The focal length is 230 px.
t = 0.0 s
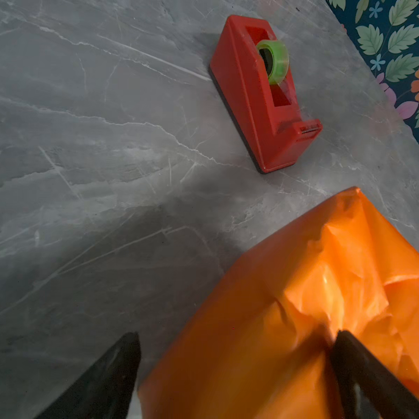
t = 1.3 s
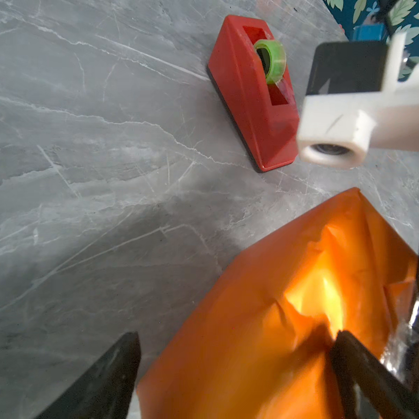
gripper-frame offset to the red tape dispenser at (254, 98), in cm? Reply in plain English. Move the gripper 1 centimetre to the right, 7 centimetres up and 21 centimetres forward.
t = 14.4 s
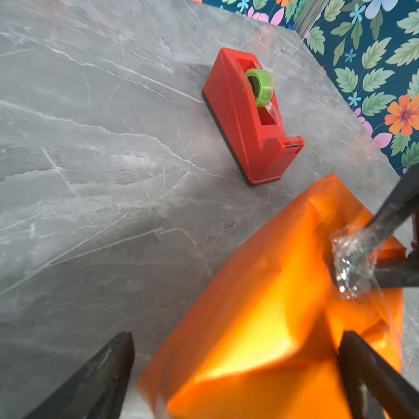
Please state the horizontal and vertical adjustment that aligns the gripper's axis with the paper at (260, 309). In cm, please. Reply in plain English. Shift it 1 centimetre to the right and 2 centimetres up.
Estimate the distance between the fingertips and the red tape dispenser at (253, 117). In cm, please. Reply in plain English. I estimate 24 centimetres.
